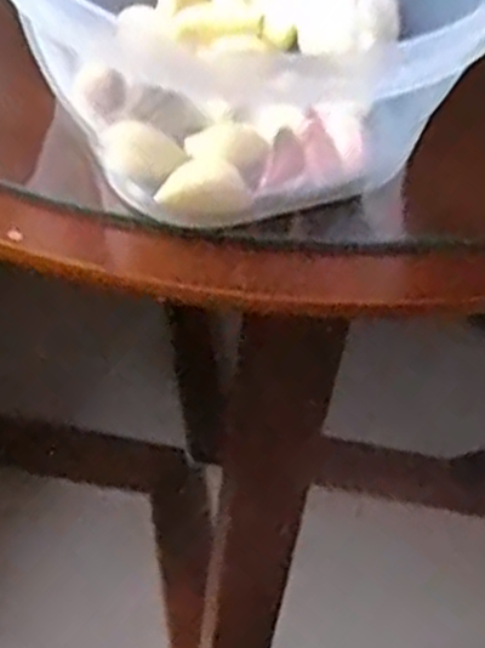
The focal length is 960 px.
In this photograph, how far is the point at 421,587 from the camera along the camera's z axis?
0.958 m

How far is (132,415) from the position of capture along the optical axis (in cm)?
93.5

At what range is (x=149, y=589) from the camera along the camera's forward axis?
902 mm

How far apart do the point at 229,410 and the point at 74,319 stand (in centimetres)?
17.5

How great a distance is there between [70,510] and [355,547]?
28.7 cm

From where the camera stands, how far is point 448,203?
89.5 centimetres

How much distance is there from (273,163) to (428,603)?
2.456ft

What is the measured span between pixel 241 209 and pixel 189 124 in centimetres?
3.7

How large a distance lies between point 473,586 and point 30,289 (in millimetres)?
529

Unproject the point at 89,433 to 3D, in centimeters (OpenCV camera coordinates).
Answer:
(-15.3, 11.0, 94.0)

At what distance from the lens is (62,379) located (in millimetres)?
937

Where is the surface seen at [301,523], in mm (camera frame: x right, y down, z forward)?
(58, 198, 940)

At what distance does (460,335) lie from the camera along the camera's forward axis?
2.974 ft

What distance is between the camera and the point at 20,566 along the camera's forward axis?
36.05 inches

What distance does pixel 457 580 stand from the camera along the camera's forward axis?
0.959 meters

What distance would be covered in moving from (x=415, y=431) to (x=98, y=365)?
12.36 inches

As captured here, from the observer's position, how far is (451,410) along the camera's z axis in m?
0.931

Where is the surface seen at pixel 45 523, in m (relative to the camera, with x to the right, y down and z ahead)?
(-0.195, 0.198, 0.925)
